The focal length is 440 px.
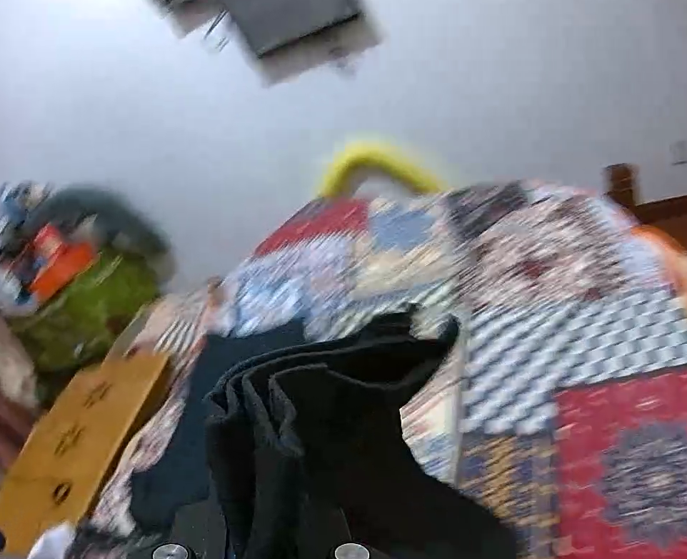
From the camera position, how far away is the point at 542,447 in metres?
0.34

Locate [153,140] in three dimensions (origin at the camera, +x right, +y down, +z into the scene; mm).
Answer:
(-692, -560, 1530)

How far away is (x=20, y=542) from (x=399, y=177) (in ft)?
4.87

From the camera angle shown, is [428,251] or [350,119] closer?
[428,251]

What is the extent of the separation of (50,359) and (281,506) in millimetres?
1922

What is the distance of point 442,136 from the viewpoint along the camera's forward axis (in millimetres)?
1445

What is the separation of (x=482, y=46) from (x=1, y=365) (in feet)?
7.09

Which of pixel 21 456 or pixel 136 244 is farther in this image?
pixel 136 244

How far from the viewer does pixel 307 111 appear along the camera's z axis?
1451 millimetres

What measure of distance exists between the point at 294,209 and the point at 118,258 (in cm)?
73.4

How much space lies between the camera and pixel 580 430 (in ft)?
1.12

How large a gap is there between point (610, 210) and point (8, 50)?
210.3 cm

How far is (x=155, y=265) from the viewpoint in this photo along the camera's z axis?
1.82 meters

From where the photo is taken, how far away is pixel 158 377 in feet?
2.63

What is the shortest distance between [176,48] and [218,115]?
0.30 metres

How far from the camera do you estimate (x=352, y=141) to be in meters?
1.49

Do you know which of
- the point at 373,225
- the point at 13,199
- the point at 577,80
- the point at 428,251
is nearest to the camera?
the point at 428,251

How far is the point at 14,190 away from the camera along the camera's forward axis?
1.45 meters

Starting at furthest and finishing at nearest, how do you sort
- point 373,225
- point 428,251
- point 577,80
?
point 577,80
point 373,225
point 428,251

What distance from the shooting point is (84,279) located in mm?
1422

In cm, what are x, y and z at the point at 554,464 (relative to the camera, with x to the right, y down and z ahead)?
(18.8, 14.4, 32.3)

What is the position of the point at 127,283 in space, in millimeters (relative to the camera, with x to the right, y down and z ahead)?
(-855, -6, 1621)

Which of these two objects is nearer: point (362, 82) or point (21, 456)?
point (21, 456)
